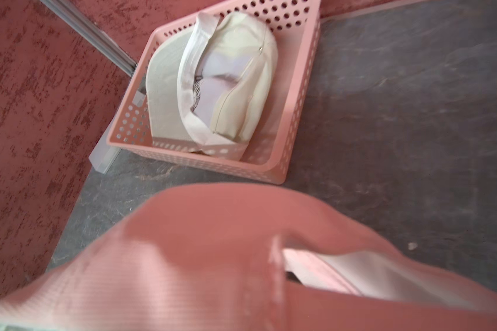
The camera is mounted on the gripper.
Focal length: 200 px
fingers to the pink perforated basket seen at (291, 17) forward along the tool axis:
30.8 cm
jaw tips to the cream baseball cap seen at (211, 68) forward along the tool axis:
31.2 cm
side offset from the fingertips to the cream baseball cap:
left: 1.9 cm
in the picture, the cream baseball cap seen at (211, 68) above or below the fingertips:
above
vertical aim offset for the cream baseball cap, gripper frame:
up: 8.4 cm
